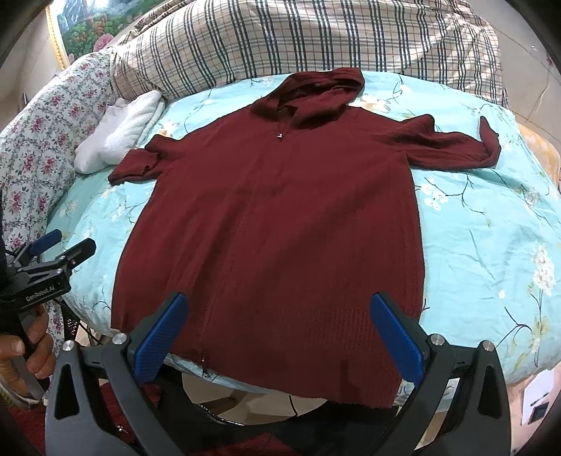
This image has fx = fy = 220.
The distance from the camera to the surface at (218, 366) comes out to 18.4 cm.
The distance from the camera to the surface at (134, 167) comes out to 43.0 cm.
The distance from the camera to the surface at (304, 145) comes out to 36.9 cm.
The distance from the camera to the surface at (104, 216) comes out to 38.2 cm.
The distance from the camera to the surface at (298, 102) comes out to 43.5 cm.
